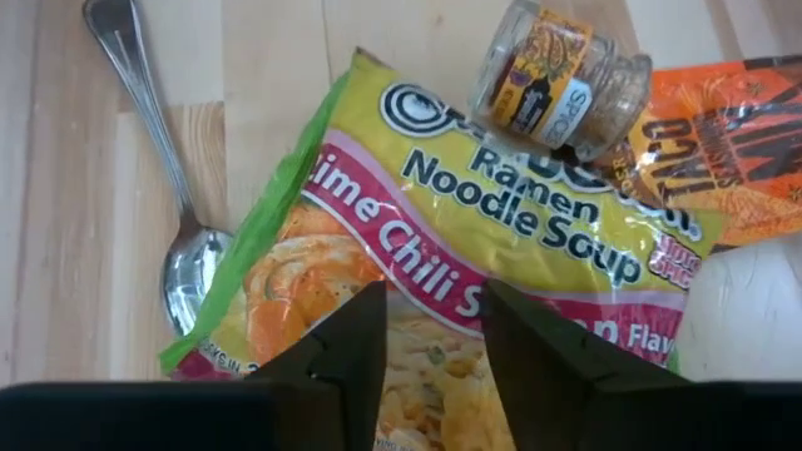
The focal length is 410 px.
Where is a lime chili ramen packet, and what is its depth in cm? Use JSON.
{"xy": [476, 252], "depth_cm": 10.6}
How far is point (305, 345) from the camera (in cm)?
6.9
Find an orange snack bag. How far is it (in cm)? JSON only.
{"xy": [727, 150], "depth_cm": 15.0}
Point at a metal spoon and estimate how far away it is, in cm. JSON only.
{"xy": [194, 271], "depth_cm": 14.2}
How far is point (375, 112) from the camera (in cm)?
11.4
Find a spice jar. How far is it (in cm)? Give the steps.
Pixel: (560, 78)
Edge pixels: (485, 56), (631, 127)
Size in pixels = √((631 − 485)² + (127 − 56)²) = 162 px
Actual size ≈ 5.3 cm
Distance = focal length × actual size ÷ size in pixels = 410 × 5.3 ÷ 162 = 13.4 cm
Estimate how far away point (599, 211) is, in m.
0.107
